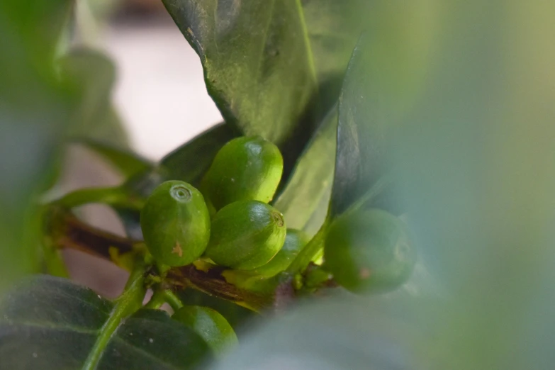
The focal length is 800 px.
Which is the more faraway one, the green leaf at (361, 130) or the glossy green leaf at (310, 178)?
The glossy green leaf
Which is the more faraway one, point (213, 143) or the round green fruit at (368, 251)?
Point (213, 143)
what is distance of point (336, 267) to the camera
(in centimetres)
Approximately 12.9 centimetres
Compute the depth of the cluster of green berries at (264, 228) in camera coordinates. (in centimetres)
Approximately 12.8 centimetres
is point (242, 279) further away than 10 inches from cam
Nope
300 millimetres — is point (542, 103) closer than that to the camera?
Yep
